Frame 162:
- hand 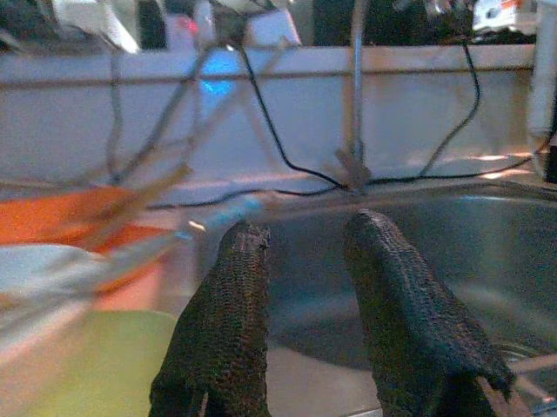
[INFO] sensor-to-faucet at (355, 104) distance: 0.540 m
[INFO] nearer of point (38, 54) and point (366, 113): point (38, 54)
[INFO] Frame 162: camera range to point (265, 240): 0.096 m
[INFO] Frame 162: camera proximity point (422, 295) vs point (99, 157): point (422, 295)
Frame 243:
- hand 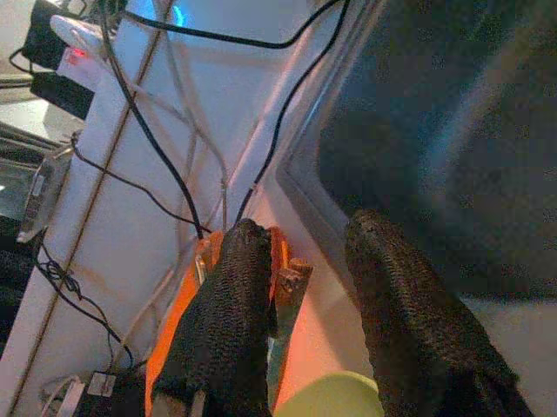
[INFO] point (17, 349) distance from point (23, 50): 0.430 m
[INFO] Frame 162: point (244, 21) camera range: 0.509 m
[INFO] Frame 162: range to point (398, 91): 0.597 m
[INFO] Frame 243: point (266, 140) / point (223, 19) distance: 0.156 m
